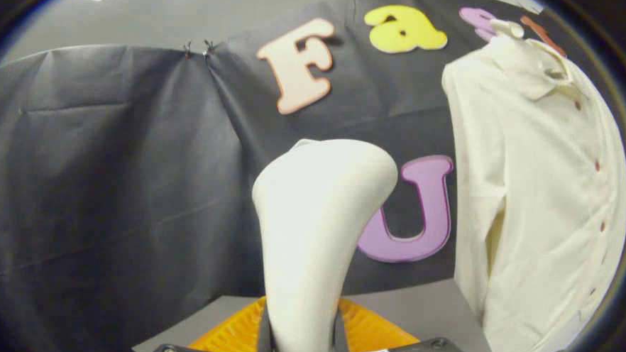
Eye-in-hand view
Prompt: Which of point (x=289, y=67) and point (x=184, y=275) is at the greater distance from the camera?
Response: Point (x=289, y=67).

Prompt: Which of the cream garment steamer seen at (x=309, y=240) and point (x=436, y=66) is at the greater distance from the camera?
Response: Point (x=436, y=66).

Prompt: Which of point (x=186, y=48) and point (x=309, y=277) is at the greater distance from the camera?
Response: Point (x=186, y=48).

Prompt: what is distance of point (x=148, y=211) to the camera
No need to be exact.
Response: About 48 cm.

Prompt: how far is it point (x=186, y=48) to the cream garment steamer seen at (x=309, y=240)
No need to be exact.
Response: About 96 cm.

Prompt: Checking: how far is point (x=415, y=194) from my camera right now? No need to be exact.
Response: About 51 cm.

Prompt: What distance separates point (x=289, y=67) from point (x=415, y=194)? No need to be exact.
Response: About 51 cm.

